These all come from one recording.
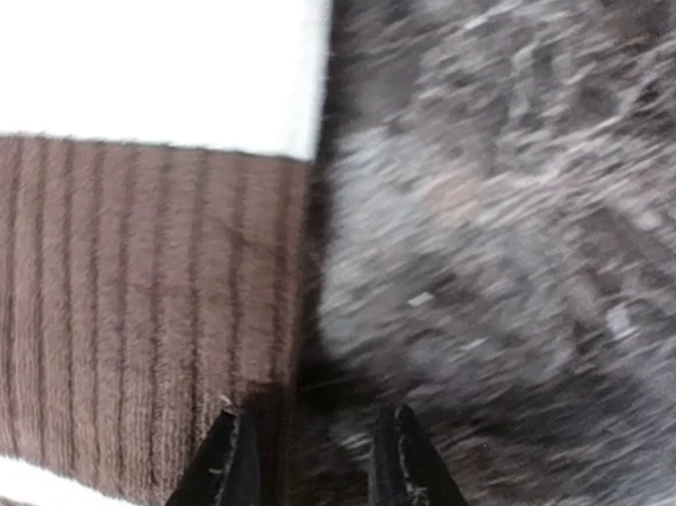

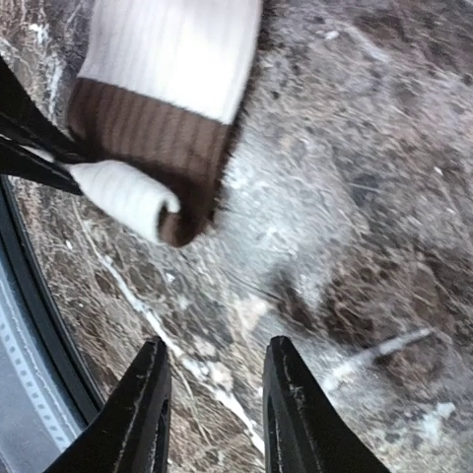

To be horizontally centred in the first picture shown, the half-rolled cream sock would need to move right.
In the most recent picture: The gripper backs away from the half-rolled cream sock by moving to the right.
